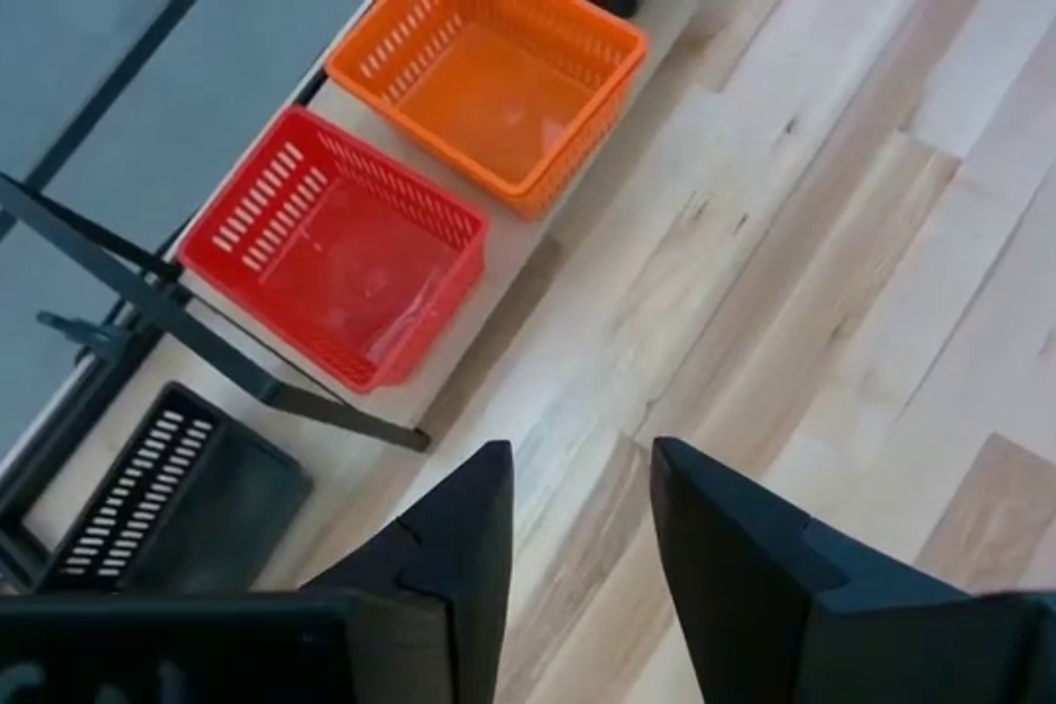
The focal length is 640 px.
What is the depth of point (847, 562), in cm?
6.4
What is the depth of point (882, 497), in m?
0.357
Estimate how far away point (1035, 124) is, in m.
0.394
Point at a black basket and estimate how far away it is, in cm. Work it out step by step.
Pixel: (200, 495)
Edges: (102, 484), (251, 581)
Apparent size = √((251 - 102)² + (581 - 484)²) = 178 px
Actual size ≈ 11.0 cm
Depth = focal length · actual size / apparent size = 640 · 11.0 / 178 = 39.6 cm
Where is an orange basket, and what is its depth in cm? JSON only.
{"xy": [497, 77], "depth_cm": 41.0}
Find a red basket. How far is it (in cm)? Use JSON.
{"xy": [331, 241], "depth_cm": 40.9}
